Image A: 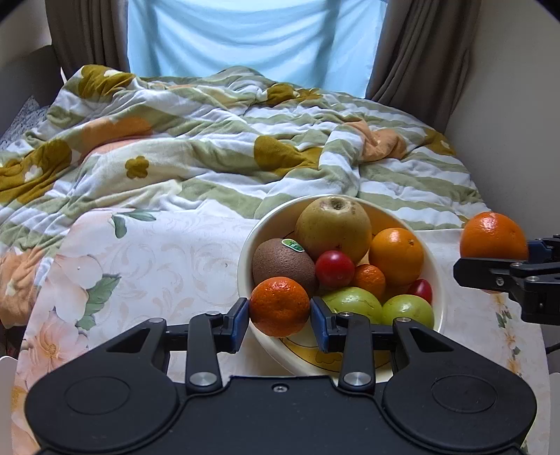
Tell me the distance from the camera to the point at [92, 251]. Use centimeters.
23.9 cm
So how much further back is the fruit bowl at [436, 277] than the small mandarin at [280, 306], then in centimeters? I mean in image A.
9.5 cm
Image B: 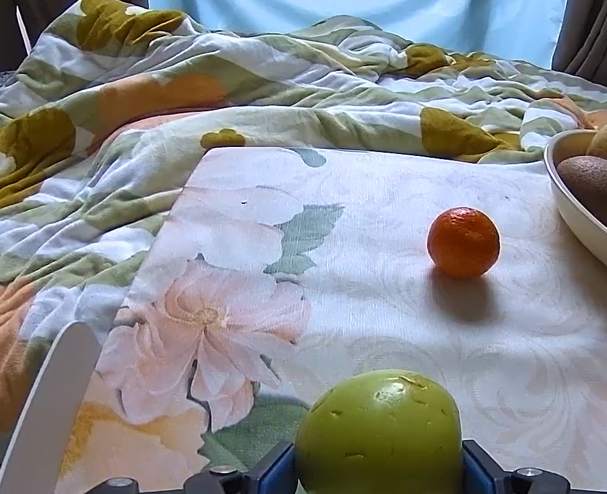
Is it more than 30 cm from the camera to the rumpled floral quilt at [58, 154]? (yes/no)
yes
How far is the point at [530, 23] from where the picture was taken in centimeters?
132.0 cm
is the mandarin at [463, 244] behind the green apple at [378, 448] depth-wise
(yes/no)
yes
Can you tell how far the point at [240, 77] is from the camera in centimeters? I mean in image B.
82.7 cm
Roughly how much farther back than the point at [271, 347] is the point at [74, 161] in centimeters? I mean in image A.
42.0 cm
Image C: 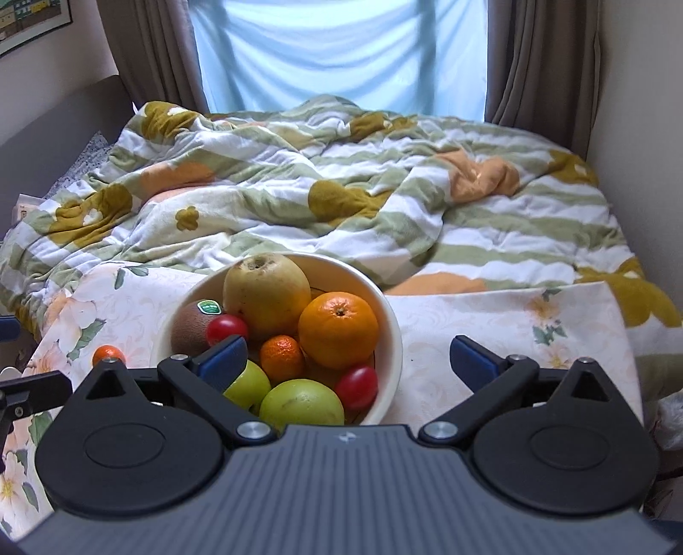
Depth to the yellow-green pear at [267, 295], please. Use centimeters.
22.7 cm
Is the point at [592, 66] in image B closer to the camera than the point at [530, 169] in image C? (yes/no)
no
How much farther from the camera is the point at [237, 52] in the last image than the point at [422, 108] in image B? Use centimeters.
47.2 cm
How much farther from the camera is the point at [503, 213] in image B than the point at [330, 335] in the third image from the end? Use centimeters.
18.6 cm
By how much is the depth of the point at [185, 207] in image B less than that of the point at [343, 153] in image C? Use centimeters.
61.5 cm
